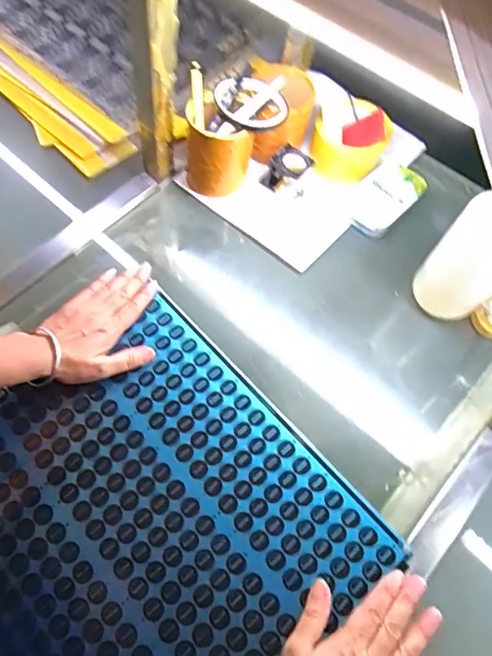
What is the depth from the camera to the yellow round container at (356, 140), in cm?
62.6
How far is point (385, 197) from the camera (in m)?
0.608
